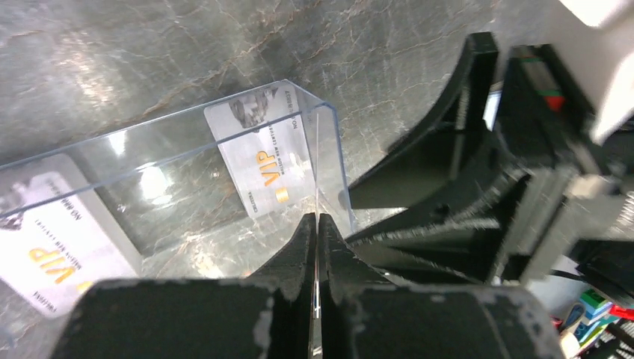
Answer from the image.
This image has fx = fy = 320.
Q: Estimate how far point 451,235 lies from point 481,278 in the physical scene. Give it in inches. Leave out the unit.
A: 0.9
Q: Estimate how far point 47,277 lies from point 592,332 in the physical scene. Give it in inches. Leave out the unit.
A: 38.1
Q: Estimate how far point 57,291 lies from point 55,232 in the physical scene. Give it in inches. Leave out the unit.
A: 1.8
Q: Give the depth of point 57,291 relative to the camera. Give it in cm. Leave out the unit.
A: 20.5
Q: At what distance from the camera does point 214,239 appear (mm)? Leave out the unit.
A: 244
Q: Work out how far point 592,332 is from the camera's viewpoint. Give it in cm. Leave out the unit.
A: 71.4
